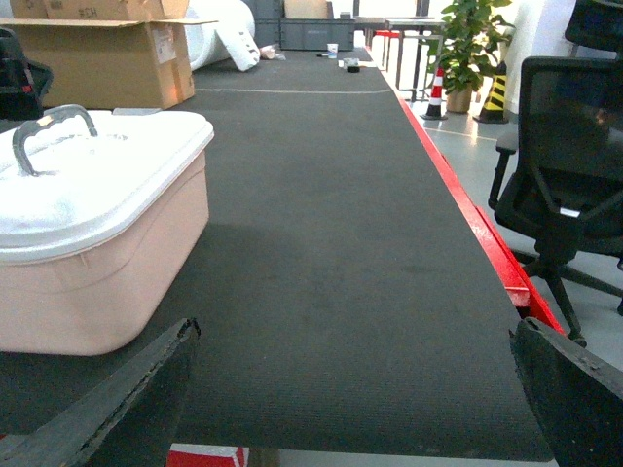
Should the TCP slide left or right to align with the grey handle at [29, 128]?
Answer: left
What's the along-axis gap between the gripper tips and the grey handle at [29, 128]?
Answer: 27.0 centimeters
